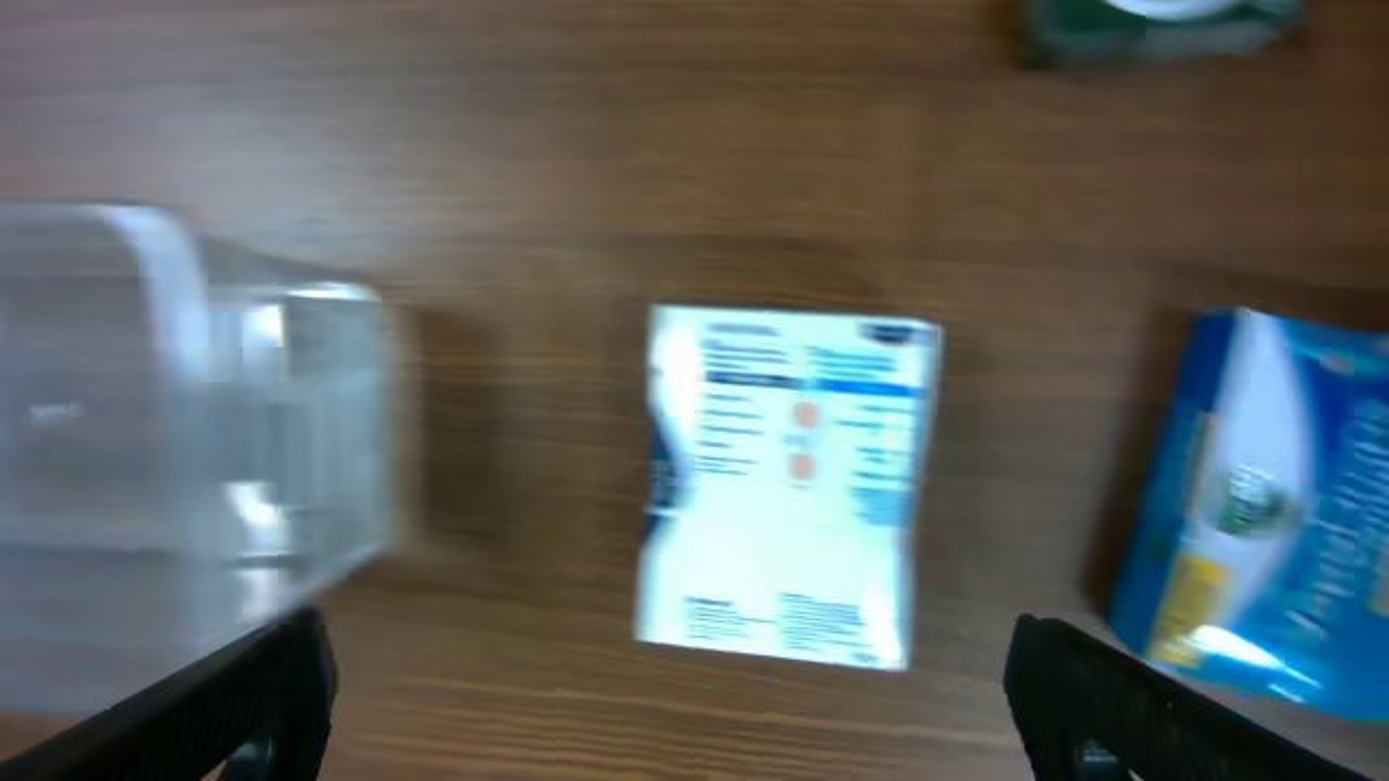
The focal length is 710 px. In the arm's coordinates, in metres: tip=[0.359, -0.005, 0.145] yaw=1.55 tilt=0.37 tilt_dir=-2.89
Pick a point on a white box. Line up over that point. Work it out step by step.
White box: at (786, 482)
Where the gripper would land: (730, 475)
Error right in the picture ≈ 0.016 m
Error up in the picture ≈ -0.002 m
Picture right, in the arm's axes = (cos(yaw), sin(yaw)) = (cos(1.55), sin(1.55)) = (0.021, 1.000)
Picture up, in the arm's axes = (-sin(yaw), cos(yaw)) = (-1.000, 0.021)
Move = error right × picture right + error up × picture up = 0.016 × (0.021, 1.000) + (-0.002) × (-1.000, 0.021) = (0.002, 0.016) m
Target = tip + move = (0.359, -0.005) + (0.002, 0.016) = (0.361, 0.011) m
Length of the move = √(0.002² + 0.016²) = 0.016 m
Already lined up (within 0.02 m)? 0.016 < 0.02, so yes
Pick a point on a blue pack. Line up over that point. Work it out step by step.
Blue pack: at (1246, 521)
Where the gripper would land: (730, 475)
Error right in the picture ≈ 0.151 m
Error up in the picture ≈ -0.012 m
Picture right, in the arm's axes = (cos(yaw), sin(yaw)) = (cos(1.55), sin(1.55)) = (0.021, 1.000)
Picture up, in the arm's axes = (-sin(yaw), cos(yaw)) = (-1.000, 0.021)
Move = error right × picture right + error up × picture up = 0.151 × (0.021, 1.000) + (-0.012) × (-1.000, 0.021) = (0.015, 0.151) m
Target = tip + move = (0.359, -0.005) + (0.015, 0.151) = (0.374, 0.146) m
Length of the move = √(0.015² + 0.151²) = 0.152 m
Already lined up (within 0.02 m)? 0.152 ≥ 0.02, so no
